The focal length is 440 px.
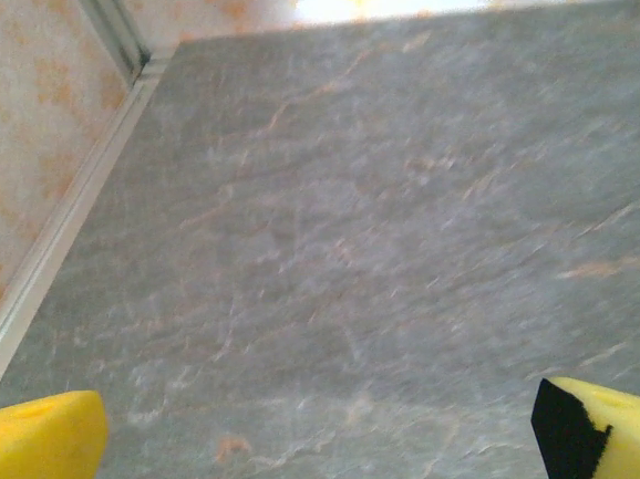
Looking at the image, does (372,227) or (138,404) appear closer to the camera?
(138,404)

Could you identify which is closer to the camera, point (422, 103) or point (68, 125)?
point (422, 103)

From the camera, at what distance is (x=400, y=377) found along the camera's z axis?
0.811ft

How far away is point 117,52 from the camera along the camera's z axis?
0.526 meters

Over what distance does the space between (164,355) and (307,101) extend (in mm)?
259

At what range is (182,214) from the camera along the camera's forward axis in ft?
1.147

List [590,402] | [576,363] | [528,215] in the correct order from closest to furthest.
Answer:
[590,402]
[576,363]
[528,215]

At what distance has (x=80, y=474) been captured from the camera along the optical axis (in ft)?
0.277

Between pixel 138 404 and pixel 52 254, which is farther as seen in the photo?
pixel 52 254

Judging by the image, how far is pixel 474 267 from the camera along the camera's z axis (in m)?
0.280

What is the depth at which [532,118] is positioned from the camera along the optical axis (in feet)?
1.143

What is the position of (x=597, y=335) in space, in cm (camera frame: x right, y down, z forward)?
(15.5, 5.4, 24.3)

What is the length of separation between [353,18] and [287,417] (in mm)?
424

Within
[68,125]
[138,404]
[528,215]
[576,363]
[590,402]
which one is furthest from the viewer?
[68,125]

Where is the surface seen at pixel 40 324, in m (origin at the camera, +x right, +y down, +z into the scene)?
(-0.202, 0.062, 0.308)

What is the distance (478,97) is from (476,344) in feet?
0.733

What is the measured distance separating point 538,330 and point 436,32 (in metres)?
0.324

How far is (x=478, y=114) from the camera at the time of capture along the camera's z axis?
0.361m

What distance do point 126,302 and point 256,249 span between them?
10.0cm

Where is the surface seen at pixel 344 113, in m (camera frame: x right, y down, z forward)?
(0.022, -0.113, 0.389)

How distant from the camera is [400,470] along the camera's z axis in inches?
8.66

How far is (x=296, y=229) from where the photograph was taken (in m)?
0.321

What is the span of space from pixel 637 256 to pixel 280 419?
0.773 ft
